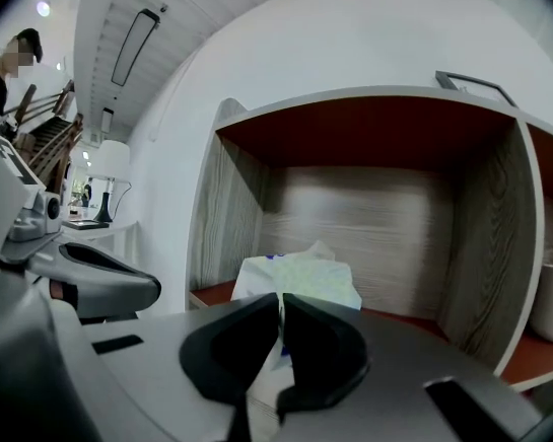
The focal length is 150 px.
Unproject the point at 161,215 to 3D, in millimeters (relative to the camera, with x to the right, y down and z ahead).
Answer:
(-459, -22, 542)

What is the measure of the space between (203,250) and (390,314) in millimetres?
259

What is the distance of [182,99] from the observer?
66.1 centimetres

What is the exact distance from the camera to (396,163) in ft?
0.540

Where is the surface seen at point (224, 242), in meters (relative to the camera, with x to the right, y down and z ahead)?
(-0.072, 0.030, 0.208)

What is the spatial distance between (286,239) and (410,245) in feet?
0.601

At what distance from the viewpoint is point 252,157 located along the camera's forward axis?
23.3 cm

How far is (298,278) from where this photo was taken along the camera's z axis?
0.122 m

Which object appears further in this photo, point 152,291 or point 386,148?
point 386,148

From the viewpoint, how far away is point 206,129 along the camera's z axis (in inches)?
17.05

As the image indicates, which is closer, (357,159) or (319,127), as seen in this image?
(319,127)

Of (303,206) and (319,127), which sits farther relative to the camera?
(303,206)

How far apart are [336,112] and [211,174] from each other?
0.499ft

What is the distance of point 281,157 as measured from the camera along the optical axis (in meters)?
0.229

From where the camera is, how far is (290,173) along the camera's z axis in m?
0.260

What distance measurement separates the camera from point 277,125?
14.7 centimetres

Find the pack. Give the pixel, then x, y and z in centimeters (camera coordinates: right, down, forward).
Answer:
(300, 274), at (2.0, 4.5, 12.4)

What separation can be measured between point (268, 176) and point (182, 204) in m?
0.336
